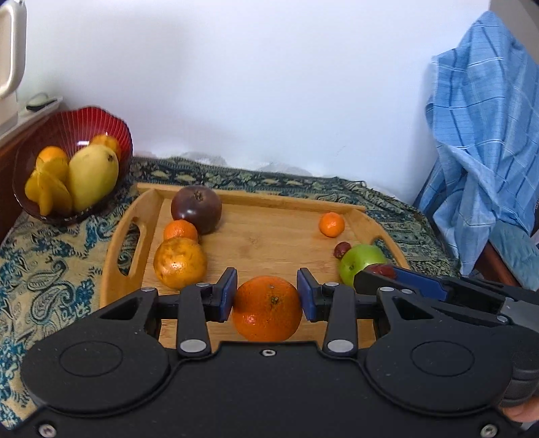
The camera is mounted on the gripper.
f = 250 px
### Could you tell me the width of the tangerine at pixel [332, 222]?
3.8 cm.

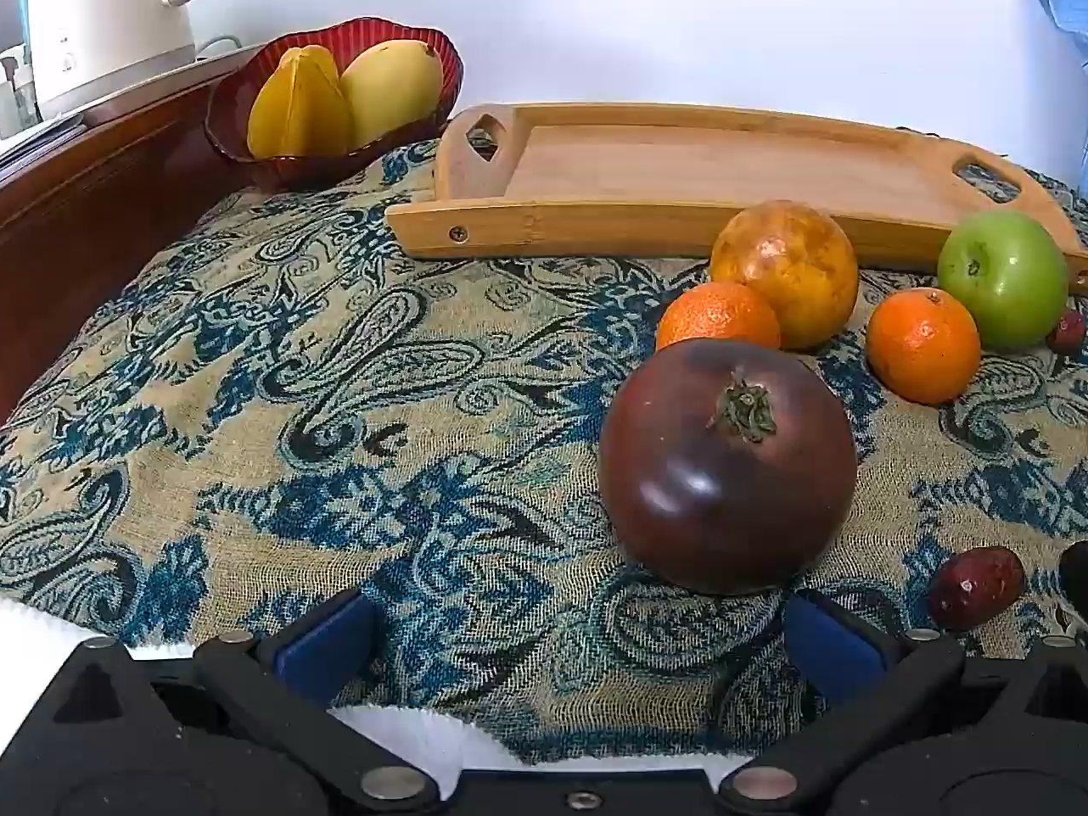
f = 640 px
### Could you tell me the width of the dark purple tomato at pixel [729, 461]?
6.2 cm.

